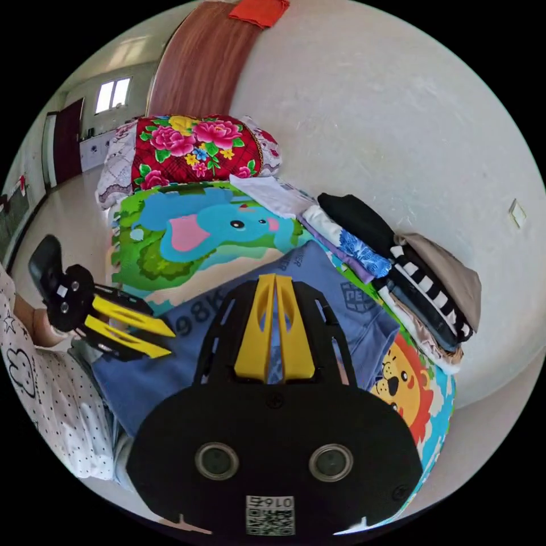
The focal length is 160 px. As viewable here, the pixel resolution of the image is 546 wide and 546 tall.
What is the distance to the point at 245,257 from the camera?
455mm

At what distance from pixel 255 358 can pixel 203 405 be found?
29 millimetres

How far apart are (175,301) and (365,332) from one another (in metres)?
0.474

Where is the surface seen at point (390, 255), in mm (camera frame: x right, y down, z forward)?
(403, -77, 470)

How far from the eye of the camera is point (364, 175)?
0.688m

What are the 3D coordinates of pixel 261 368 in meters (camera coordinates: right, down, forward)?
(-0.006, 0.038, 0.060)

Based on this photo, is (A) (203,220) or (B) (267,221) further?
(B) (267,221)

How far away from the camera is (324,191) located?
90.0cm

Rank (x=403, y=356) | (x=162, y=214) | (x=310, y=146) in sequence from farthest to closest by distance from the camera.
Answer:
(x=310, y=146) > (x=162, y=214) > (x=403, y=356)

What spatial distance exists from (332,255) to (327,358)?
1.942ft

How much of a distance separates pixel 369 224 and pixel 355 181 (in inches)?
15.29

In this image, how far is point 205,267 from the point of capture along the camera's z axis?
38.9 centimetres

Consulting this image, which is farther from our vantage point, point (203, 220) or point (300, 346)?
point (203, 220)

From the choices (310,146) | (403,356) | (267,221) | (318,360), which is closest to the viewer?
(318,360)

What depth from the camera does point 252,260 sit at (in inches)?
18.02

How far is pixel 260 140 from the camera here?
0.790 metres

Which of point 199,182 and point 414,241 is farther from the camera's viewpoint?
point 199,182

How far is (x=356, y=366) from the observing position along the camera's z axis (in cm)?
30.4

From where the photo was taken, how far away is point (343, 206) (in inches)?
23.07

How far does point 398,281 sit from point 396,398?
0.383 meters

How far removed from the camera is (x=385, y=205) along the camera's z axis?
682mm

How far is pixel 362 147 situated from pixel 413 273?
716 mm

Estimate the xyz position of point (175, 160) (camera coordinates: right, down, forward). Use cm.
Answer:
(-46.6, -54.8, 53.8)
